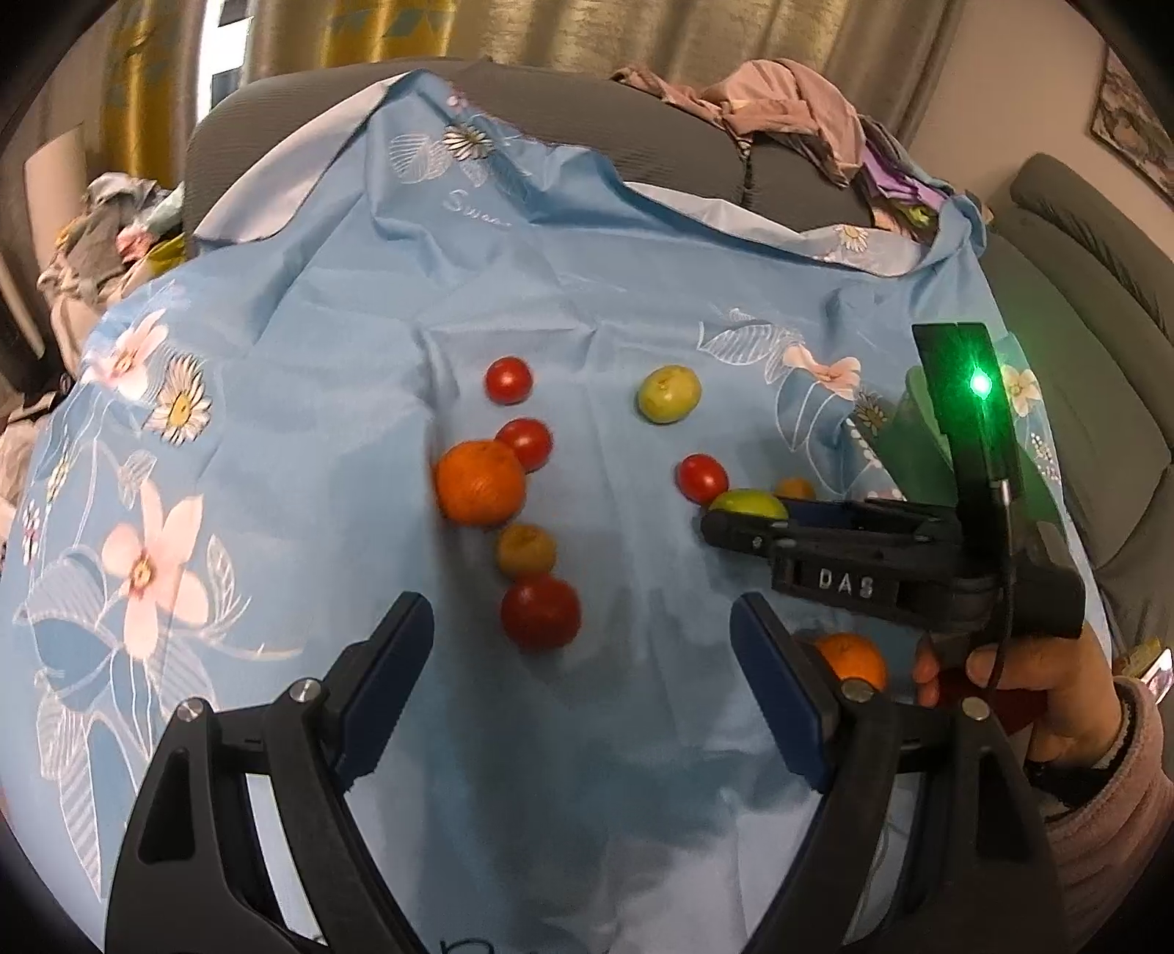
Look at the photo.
What's the 3D distance the red tomato near (540, 607) to the blue flowered cloth near (230, 508)? (in millimetres)
160

Does the red tomato near (540, 607) measure wider than 20 mm across? Yes or no?
yes

